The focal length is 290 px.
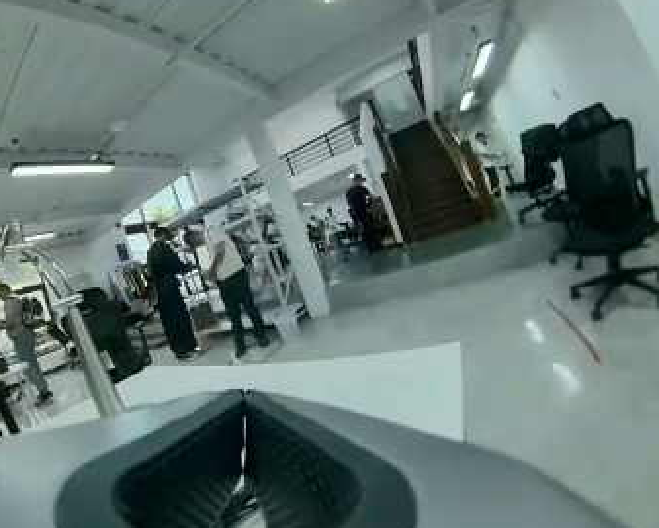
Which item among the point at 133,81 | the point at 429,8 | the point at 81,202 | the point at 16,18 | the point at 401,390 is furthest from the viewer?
the point at 81,202

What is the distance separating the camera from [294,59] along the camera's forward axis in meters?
2.816

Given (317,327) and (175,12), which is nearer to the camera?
(175,12)

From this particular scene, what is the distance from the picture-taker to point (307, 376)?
47.3 cm

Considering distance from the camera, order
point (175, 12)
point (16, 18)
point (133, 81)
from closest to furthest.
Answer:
point (16, 18) → point (175, 12) → point (133, 81)

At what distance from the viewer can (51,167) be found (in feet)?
6.340

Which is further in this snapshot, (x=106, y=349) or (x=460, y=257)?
(x=460, y=257)

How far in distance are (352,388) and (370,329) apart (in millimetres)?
2421

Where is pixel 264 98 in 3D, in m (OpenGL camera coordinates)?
(-0.669, 1.930, -3.097)

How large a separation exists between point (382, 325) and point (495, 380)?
4.361ft

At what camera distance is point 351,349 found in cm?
245.2

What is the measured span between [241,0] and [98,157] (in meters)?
2.149

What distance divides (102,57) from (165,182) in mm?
2611

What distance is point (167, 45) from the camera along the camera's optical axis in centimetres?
168.2

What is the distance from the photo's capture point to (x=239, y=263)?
2.909m

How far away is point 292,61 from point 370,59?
2.760 feet

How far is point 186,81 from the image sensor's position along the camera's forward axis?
2.357 metres

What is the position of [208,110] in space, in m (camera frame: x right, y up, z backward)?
(-1.378, 1.874, -3.078)

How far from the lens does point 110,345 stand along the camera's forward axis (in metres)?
1.814

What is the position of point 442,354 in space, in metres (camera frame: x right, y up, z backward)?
(0.160, -0.124, -0.412)

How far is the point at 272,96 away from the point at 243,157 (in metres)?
1.748

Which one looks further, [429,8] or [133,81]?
[429,8]

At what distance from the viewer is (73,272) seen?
3542 mm
